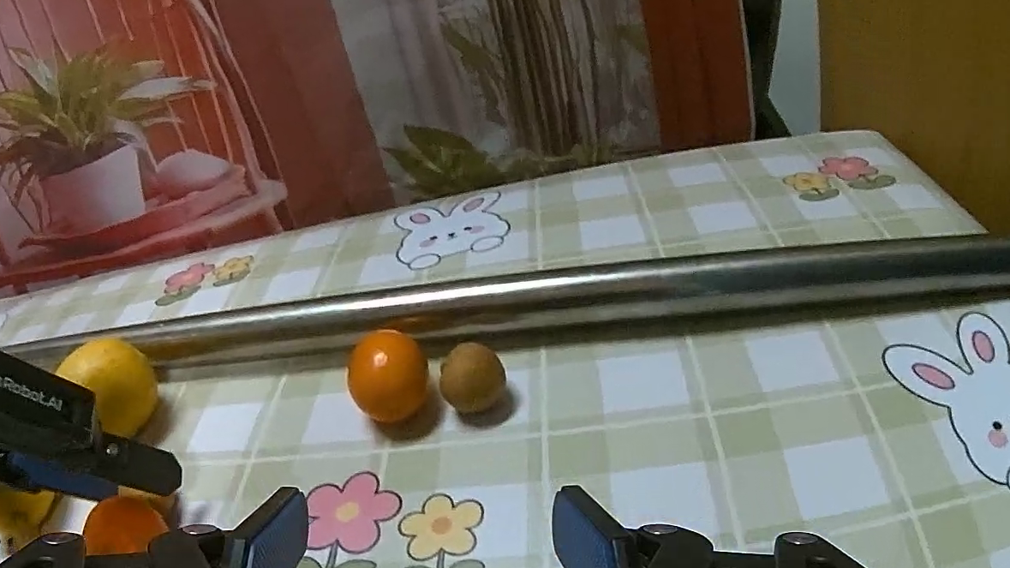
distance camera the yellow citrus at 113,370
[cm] I'd say 29.6 cm.
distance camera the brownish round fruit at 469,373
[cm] I'd say 25.5 cm.
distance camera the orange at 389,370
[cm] I'd say 26.2 cm.
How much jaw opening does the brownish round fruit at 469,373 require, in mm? 27 mm or so.
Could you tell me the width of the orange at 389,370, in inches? Roughly 1.4 in.
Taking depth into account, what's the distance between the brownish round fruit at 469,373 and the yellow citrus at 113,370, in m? roughly 0.181 m
